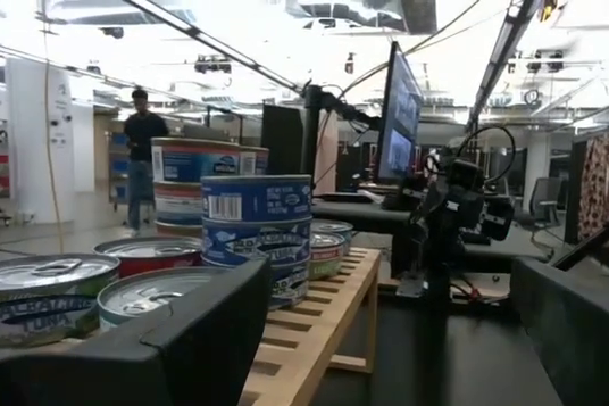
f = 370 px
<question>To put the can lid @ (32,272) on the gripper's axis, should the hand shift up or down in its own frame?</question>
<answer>Shift down.</answer>
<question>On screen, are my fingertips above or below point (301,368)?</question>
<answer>The fingertips appear above point (301,368) in the picture.</answer>
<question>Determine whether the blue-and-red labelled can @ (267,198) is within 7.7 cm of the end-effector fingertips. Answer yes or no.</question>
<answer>no</answer>
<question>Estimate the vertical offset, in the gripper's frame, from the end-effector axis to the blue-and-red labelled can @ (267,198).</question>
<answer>The gripper should go 1.0 in down.</answer>
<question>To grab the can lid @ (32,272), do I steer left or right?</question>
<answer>It's left for the can lid @ (32,272).</answer>
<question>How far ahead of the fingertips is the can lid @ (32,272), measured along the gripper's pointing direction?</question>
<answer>3.7 in ahead.</answer>
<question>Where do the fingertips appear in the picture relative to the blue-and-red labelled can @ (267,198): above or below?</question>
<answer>The fingertips appear below the blue-and-red labelled can @ (267,198) in the picture.</answer>
